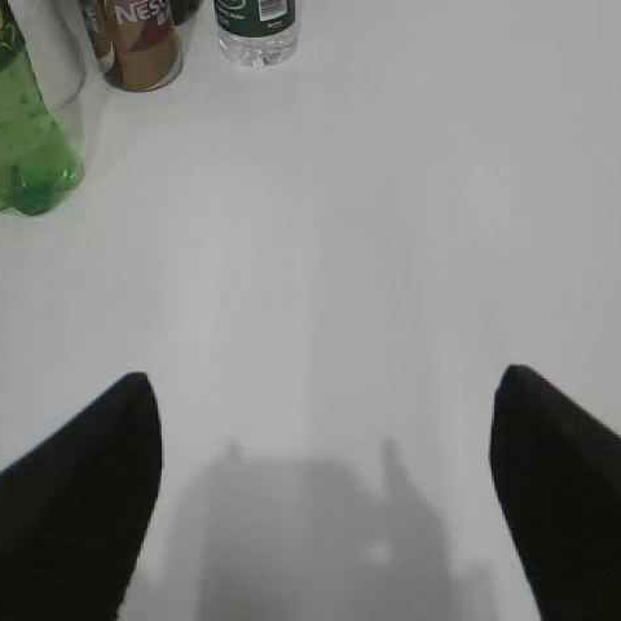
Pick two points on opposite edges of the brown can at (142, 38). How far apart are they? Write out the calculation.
True span ≈ 5.0 cm
Opposite edges: (95, 50), (174, 31)
Span in pixels = √((174 − 95)² + (50 − 31)²) = 81 px
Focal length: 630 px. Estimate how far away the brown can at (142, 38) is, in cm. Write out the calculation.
Distance = focal length × true span / span in pixels = 630 × 5.0 / 81 = 38.9 cm
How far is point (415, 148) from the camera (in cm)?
39.6
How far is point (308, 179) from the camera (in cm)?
37.9
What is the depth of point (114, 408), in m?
0.101
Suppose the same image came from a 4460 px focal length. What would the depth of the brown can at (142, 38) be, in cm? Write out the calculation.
Distance = focal length × true span / span in pixels = 4460 × 5.0 / 81 = 275.3 cm
